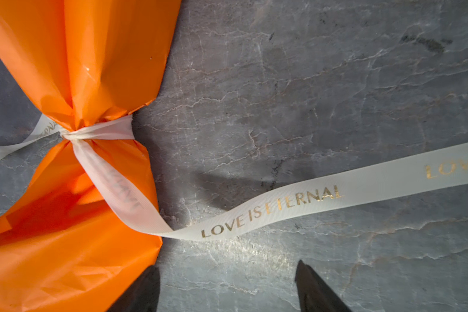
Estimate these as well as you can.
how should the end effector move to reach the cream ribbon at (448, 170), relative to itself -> 0.151 meters right; 0.022 meters up; 0.055 meters forward
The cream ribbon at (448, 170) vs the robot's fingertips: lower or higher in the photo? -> higher
